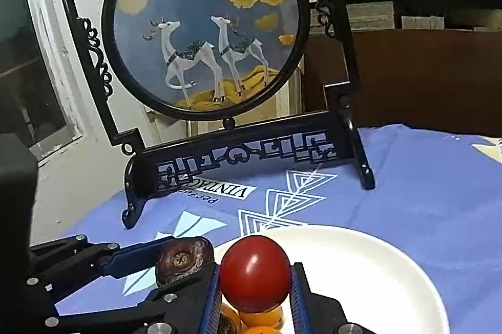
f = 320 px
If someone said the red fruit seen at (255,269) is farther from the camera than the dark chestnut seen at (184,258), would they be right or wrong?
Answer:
Wrong
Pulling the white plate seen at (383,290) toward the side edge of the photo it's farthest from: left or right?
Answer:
Left
